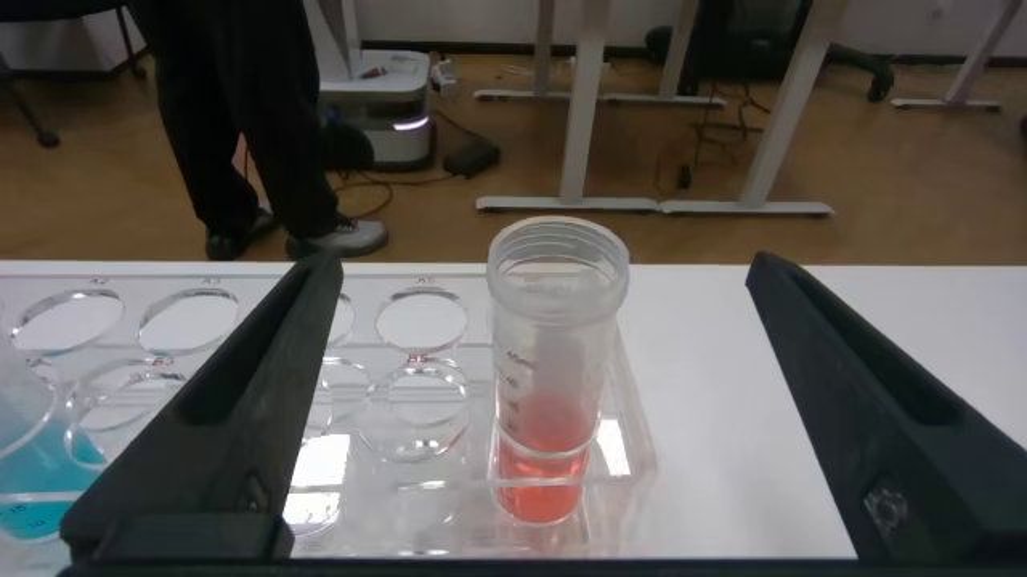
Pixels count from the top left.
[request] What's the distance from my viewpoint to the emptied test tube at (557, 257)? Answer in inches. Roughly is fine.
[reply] 4
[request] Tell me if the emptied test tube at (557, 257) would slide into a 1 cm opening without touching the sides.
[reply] no
